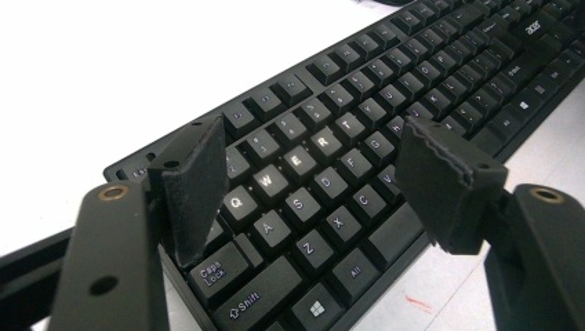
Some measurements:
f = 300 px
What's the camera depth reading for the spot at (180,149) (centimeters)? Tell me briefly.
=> The camera depth at the spot at (180,149) is 8.4 centimeters.
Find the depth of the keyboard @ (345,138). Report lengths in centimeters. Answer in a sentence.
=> The range from the camera to the keyboard @ (345,138) is 16.6 centimeters.
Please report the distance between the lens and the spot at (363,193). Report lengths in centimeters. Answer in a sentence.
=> From the viewpoint of this photo, the spot at (363,193) is 15.1 centimeters away.
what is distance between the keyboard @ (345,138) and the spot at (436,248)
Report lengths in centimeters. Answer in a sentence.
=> Measured point to point, the keyboard @ (345,138) and the spot at (436,248) are 7.8 centimeters apart.
